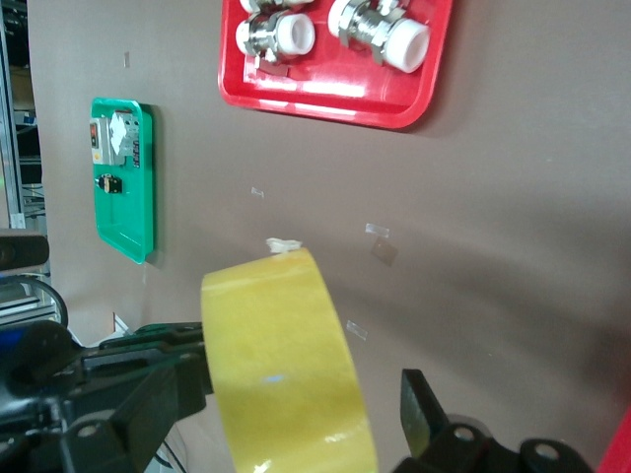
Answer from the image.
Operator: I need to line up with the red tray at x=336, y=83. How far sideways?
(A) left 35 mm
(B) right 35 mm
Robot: B
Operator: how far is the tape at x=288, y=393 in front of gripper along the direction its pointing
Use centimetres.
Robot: 1.4 cm
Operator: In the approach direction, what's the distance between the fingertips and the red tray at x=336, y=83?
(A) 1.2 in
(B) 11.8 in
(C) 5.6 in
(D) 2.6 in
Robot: B
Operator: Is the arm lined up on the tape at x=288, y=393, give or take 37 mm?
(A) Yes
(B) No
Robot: A
